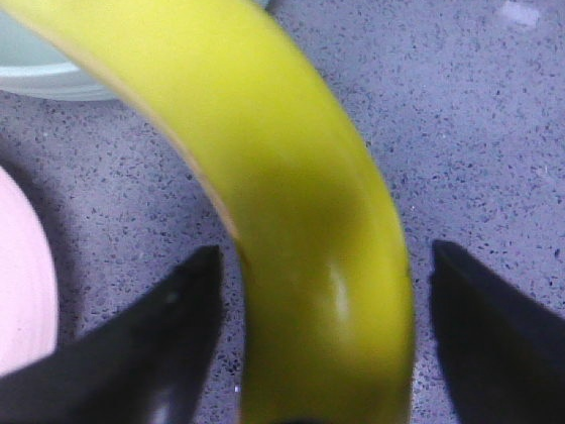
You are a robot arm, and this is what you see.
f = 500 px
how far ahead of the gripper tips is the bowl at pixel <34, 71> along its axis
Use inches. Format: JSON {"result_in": 2.9}
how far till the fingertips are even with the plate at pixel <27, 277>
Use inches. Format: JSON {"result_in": 3.6}
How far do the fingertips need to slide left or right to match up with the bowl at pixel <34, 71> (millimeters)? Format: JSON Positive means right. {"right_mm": -96}
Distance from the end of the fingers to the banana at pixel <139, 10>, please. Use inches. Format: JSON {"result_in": 2.9}
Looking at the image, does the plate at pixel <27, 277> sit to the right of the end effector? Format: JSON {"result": false}
